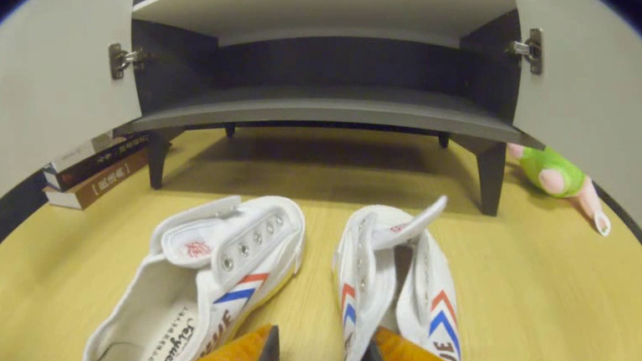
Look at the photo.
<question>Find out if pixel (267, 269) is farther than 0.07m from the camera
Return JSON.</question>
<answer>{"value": true}</answer>
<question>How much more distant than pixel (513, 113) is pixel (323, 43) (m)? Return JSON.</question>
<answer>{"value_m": 0.217}</answer>
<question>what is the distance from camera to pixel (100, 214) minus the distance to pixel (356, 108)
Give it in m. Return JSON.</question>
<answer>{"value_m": 0.058}</answer>
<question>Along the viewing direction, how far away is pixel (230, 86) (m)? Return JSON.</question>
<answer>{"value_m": 0.490}</answer>
